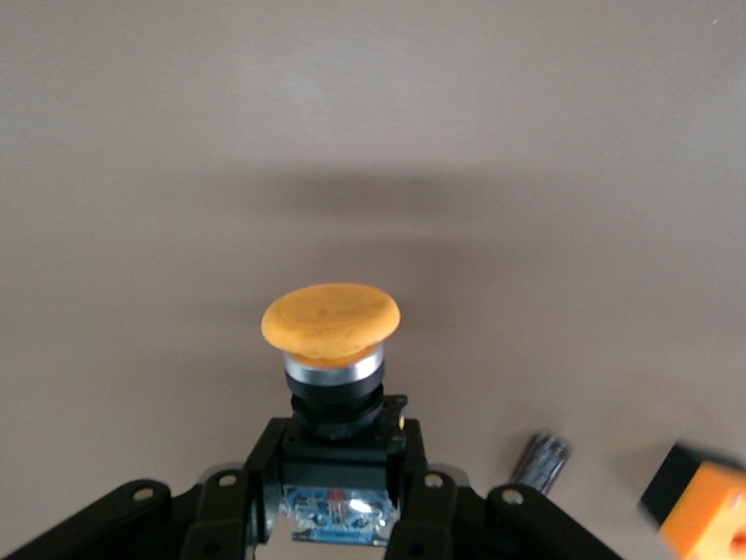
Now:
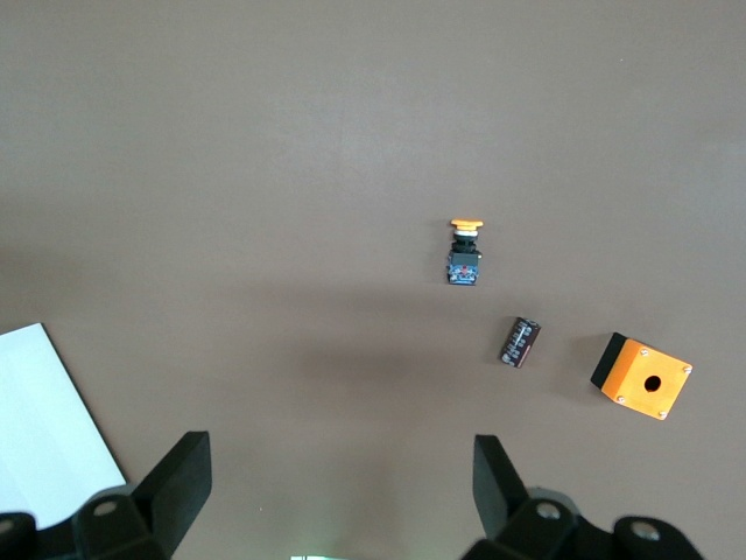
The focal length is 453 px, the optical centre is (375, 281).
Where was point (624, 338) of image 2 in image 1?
[696, 461]
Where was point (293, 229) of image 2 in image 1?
[177, 336]
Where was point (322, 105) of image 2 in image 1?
[191, 136]
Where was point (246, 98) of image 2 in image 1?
[57, 133]
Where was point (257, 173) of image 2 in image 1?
[102, 256]
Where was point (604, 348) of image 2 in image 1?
[660, 462]
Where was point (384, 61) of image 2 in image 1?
[290, 48]
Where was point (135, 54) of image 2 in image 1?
out of view
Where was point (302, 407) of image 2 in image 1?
out of view
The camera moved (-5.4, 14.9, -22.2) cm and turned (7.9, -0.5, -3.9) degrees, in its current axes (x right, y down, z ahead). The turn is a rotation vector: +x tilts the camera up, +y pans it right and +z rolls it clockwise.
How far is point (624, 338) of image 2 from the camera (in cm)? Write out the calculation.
Match in image 1: (696, 461)
Lens distortion: small
Corrected for the turn = (696, 461) rotated by (-7.9, 0.5, 3.9) degrees = (709, 564)
Shift in y = 564 - 338 = 226 px
Pixels from centre = 564 - 281 = 283 px
Depth = (focal length * move down - pixels from centre * move ahead) / shift = (453 * 14.9 - 283 * (-22.2)) / 226 = (6749.7 - (-6282.6)) / 226 = 13032.3 / 226 = 57.7 cm
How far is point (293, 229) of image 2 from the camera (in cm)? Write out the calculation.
Match in image 1: (177, 336)
Lens distortion: small
Corrected for the turn = (177, 336) rotated by (-7.9, 0.5, 3.9) degrees = (171, 387)
Shift in y = 387 - 229 = 158 px
Pixels from centre = 387 - 281 = 106 px
Depth = (focal length * move down - pixels from centre * move ahead) / shift = (453 * 14.9 - 106 * (-22.2)) / 158 = (6749.7 - (-2353.2)) / 158 = 9102.9 / 158 = 57.6 cm
